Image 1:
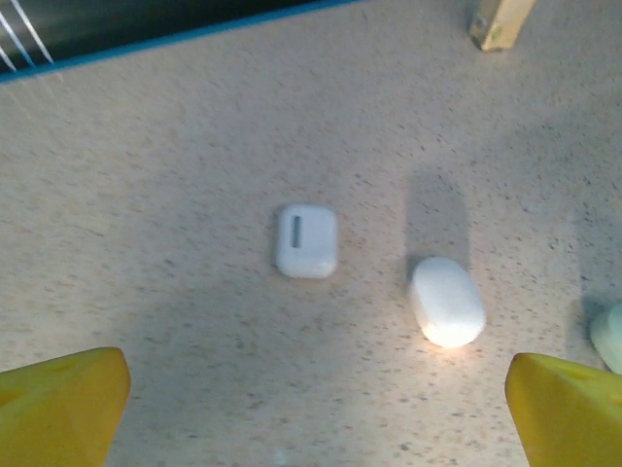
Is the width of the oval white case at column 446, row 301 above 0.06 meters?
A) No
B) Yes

A)

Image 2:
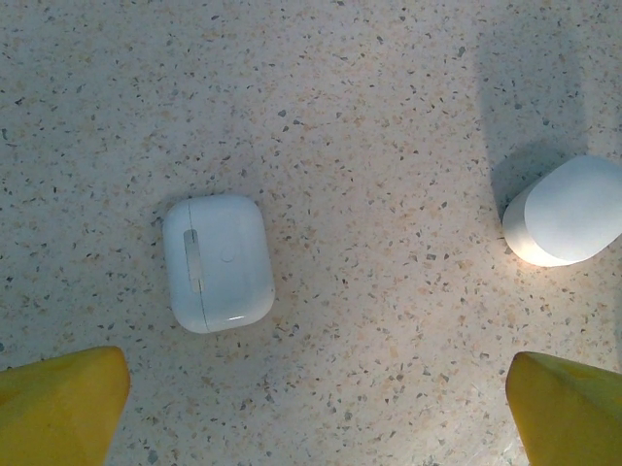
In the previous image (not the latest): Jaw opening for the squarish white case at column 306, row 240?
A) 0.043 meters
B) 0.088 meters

A)

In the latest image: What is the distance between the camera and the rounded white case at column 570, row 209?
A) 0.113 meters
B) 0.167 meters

B)

